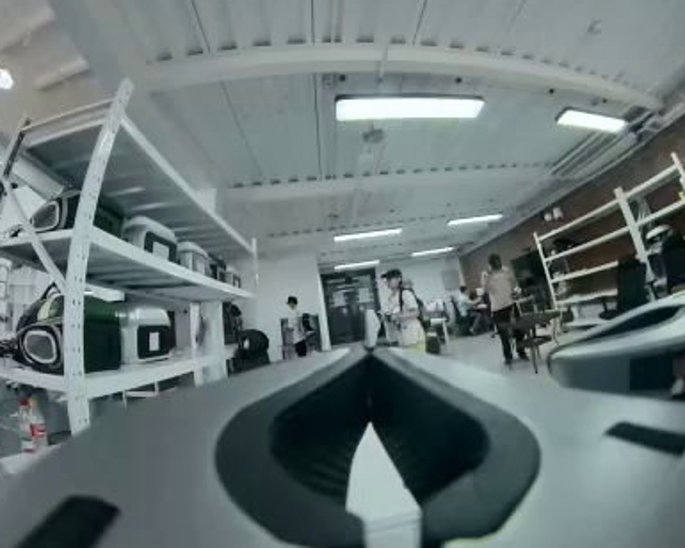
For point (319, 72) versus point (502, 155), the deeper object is point (502, 155).
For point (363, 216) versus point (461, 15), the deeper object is point (363, 216).
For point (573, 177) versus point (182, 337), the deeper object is point (182, 337).
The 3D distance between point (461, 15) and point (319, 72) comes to 3.5 ft.
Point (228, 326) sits 15.6 ft from the camera.
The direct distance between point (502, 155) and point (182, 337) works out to 20.1 ft.
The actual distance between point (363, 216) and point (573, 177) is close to 12.3 ft.
